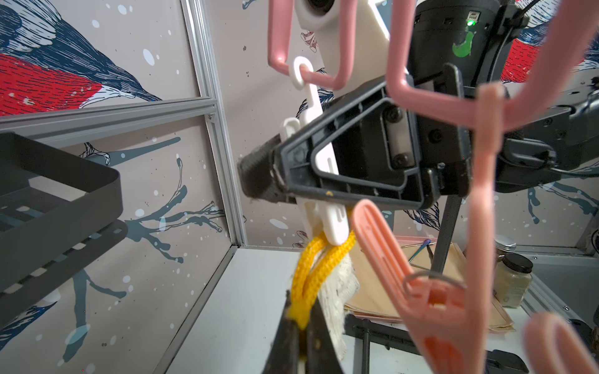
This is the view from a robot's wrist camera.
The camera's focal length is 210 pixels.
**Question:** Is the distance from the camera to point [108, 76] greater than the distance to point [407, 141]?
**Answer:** yep

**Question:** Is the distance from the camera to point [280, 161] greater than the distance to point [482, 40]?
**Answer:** nope

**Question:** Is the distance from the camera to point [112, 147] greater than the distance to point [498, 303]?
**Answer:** nope

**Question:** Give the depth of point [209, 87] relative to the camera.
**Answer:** Depth: 541 millimetres.

